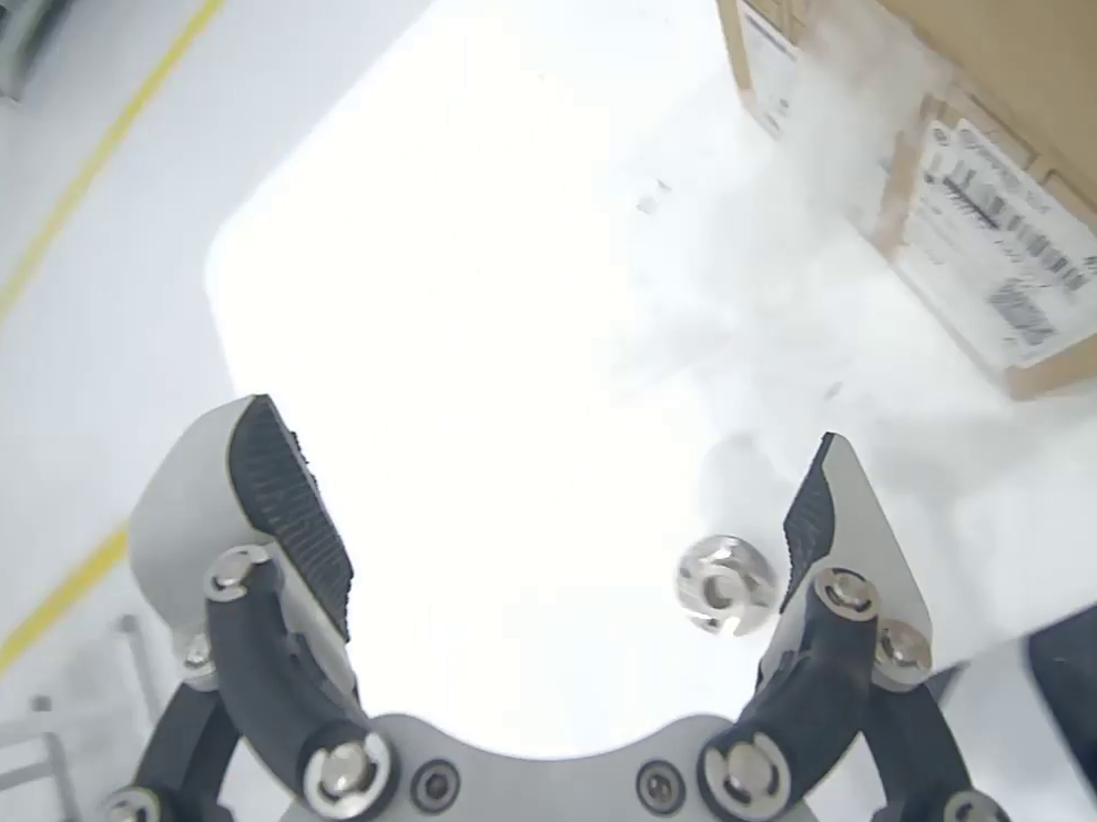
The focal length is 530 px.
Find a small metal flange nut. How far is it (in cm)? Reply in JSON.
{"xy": [722, 587], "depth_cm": 29.7}
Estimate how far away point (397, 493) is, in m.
0.415
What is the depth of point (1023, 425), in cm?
25.4
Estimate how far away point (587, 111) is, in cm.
37.1
